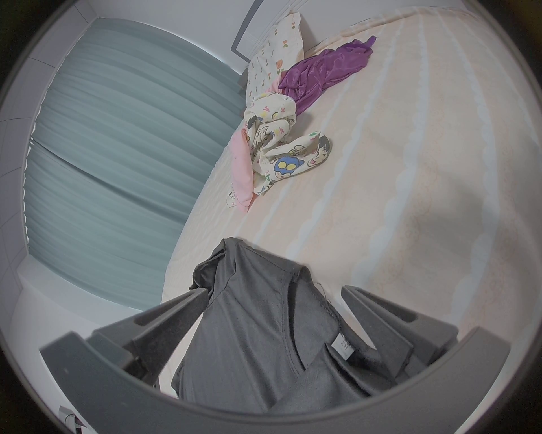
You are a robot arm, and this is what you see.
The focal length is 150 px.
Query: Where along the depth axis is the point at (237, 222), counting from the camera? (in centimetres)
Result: 31 centimetres.
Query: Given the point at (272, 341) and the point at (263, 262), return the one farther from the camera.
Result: The point at (263, 262).
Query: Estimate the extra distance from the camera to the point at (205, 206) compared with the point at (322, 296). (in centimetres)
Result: 54 centimetres.
